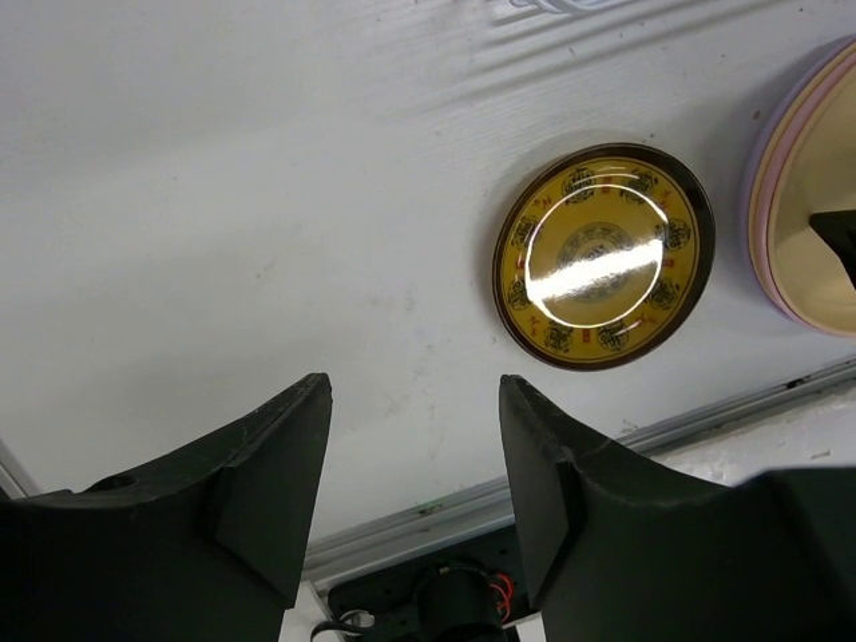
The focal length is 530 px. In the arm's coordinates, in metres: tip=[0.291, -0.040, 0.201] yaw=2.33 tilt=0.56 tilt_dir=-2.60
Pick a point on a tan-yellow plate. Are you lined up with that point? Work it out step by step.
Tan-yellow plate: at (605, 253)
Going straight down, the gripper lands at: (381, 252)
Gap right in the picture ≈ 0.147 m
Gap up in the picture ≈ -0.006 m
Picture right, in the arm's axes = (cos(yaw), sin(yaw)) = (cos(2.33), sin(2.33)) = (-0.688, 0.725)
Picture up, in the arm's axes = (-sin(yaw), cos(yaw)) = (-0.725, -0.688)
Move = gap right × picture right + gap up × picture up = 0.147 × (-0.688, 0.725) + (-0.006) × (-0.725, -0.688) = (-0.097, 0.111) m
New position = tip + move = (0.291, -0.040) + (-0.097, 0.111) = (0.194, 0.071) m
Distance to move = √((-0.097)² + 0.111²) = 0.147 m
Lined up (within 0.02 m)? 0.147 ≥ 0.02, so no
